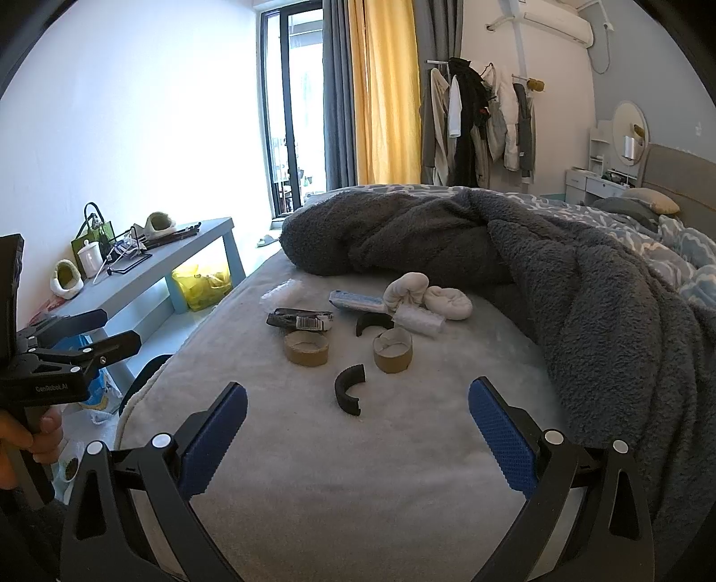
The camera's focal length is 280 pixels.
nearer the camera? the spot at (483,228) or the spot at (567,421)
the spot at (567,421)
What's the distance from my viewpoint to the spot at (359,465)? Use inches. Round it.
about 7 inches
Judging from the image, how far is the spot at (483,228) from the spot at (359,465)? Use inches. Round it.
about 16 inches
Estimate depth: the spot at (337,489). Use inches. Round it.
about 7 inches
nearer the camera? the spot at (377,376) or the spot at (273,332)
the spot at (377,376)
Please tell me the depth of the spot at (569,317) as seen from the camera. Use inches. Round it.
about 9 inches
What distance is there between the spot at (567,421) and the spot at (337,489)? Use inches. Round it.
about 8 inches
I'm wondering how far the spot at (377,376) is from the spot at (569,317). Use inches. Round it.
about 8 inches
